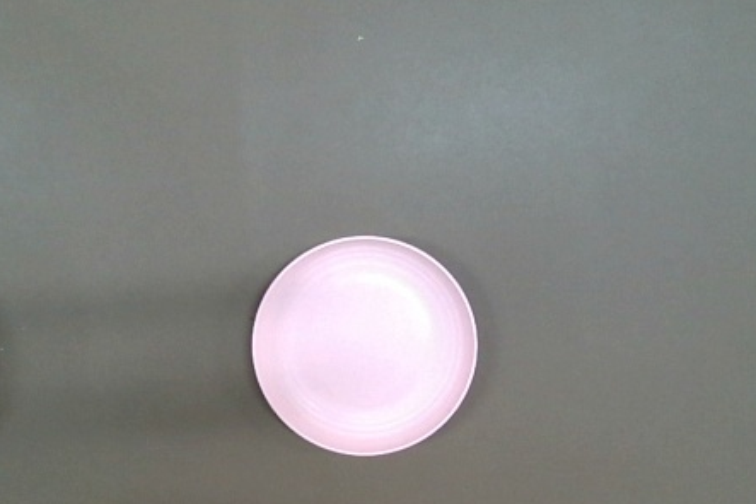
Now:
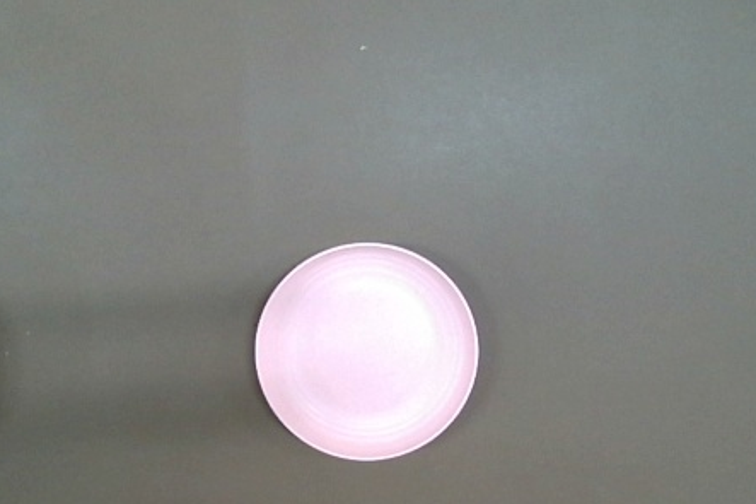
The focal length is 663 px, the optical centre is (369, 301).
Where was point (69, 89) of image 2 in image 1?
[62, 81]
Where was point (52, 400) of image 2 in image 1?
[47, 396]
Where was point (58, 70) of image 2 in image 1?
[51, 62]
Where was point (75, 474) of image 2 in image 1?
[72, 470]
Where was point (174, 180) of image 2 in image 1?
[170, 173]
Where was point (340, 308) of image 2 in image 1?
[338, 302]
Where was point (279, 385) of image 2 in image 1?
[276, 380]
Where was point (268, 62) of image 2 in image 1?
[264, 53]
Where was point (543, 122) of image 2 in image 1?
[543, 112]
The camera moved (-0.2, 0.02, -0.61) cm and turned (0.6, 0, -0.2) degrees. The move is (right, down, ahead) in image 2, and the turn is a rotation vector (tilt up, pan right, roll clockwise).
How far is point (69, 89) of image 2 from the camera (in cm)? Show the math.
Same point in image 1: (62, 81)
Lens distortion: small
Without the rotation = (62, 81) rotated by (-0.6, 0, 0.2) degrees = (64, 88)
Shift in x = 64 − 69 = -5 px, too small to triangulate
Depth ≈ 57.7 cm
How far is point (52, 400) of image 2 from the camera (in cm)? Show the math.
Same point in image 1: (47, 396)
Lens distortion: small
Without the rotation = (47, 396) rotated by (-0.6, 0, 0.2) degrees = (46, 402)
Shift in x = 46 − 52 = -6 px, too small to triangulate
Depth ≈ 61.9 cm
